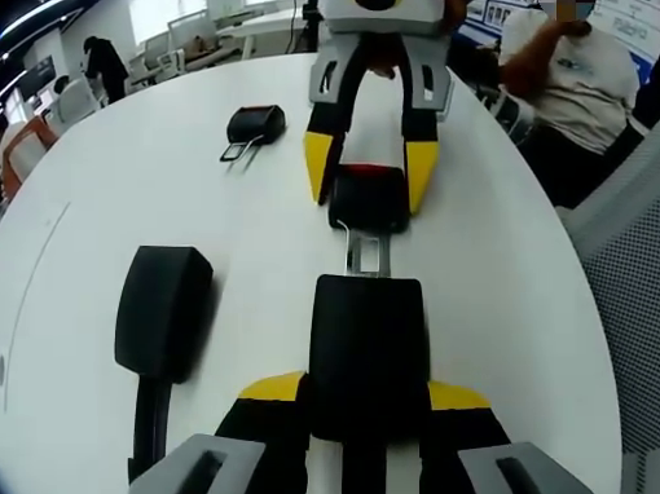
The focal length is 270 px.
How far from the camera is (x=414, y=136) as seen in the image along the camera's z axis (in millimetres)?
161

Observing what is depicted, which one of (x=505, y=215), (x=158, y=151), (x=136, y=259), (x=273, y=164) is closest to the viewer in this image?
(x=136, y=259)

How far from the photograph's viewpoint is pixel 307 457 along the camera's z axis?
0.101 m

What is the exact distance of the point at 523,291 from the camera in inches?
5.66

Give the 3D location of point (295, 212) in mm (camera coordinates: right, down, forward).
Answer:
(-24, -24, 193)

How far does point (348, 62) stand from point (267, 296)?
164mm

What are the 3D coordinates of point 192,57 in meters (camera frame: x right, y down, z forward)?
(-1.202, -1.578, 1.688)

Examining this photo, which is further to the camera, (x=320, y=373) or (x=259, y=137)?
(x=259, y=137)

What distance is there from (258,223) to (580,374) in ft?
0.792

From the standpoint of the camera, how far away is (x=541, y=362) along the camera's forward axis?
4.50 inches

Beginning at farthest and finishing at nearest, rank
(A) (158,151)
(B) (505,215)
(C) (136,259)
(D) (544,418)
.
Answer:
1. (A) (158,151)
2. (B) (505,215)
3. (C) (136,259)
4. (D) (544,418)

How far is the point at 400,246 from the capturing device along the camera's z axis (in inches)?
6.70

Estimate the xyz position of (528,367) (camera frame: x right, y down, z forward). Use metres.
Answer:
(0.111, 0.069, 0.114)

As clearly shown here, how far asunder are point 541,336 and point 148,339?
8.71 inches

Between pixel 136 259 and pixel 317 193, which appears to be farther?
pixel 317 193

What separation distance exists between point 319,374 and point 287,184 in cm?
15.3

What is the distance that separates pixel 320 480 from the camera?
9.3cm

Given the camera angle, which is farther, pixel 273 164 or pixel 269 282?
pixel 273 164

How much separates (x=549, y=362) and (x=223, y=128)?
37.1 cm

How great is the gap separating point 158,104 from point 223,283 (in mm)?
468

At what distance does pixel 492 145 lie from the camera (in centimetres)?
24.7

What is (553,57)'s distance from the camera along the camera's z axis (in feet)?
1.613

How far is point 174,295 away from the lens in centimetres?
12.5
